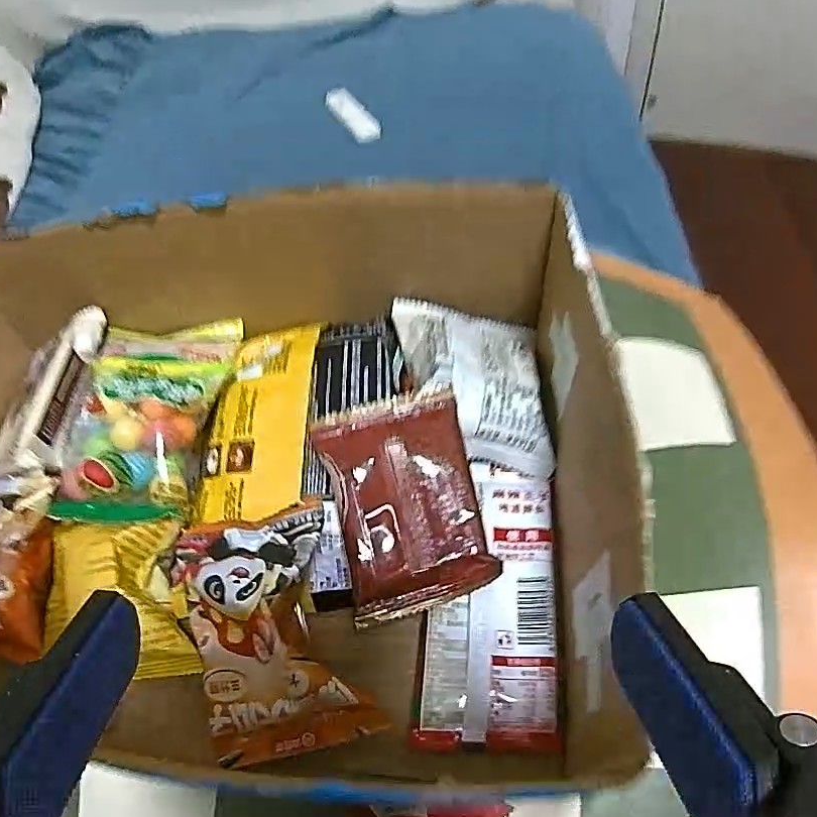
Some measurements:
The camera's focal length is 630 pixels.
If a printed copy of the photo were rotated by 180 degrees twice, where would the cardboard box seen at (590, 447) be, right or left?
Answer:
Right
Of the right or left border of the picture, which does the cardboard box seen at (590, 447) sit nearer to?
Answer:
Right
